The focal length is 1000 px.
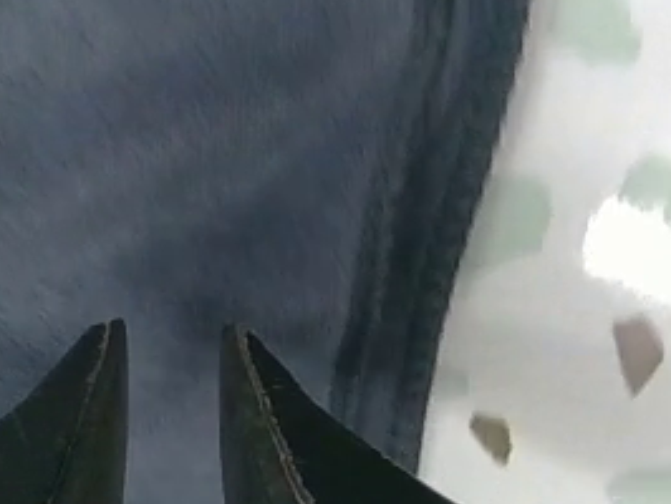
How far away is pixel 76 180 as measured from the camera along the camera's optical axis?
17.0cm

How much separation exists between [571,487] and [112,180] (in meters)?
0.095

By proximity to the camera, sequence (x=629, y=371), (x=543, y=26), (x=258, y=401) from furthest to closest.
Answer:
(x=629, y=371), (x=543, y=26), (x=258, y=401)

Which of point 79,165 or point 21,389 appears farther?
point 21,389

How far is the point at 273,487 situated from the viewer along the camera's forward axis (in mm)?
86

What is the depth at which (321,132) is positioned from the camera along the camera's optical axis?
159mm

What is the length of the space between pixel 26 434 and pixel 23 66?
8.6cm

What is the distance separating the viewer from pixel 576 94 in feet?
0.498

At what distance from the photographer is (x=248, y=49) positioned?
0.510 ft

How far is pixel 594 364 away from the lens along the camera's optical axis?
170 millimetres

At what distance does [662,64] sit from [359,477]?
0.286 feet

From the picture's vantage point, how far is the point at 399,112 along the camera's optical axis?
0.156 metres

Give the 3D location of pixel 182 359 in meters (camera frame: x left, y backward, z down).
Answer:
(0.028, -0.180, 0.020)

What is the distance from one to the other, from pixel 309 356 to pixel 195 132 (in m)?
0.044

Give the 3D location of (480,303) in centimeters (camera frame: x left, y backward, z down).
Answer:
(-2.3, -16.8, 0.8)

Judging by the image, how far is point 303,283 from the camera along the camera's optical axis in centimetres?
17.0

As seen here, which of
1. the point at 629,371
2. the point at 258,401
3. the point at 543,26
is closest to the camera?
the point at 258,401

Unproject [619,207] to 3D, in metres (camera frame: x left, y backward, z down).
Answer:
(-0.042, -0.158, -0.007)

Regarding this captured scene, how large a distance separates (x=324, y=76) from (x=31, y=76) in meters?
0.050

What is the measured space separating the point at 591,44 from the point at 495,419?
0.066 meters

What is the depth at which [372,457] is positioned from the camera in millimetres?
96

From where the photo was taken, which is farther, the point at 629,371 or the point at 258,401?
the point at 629,371

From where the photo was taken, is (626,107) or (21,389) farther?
(21,389)
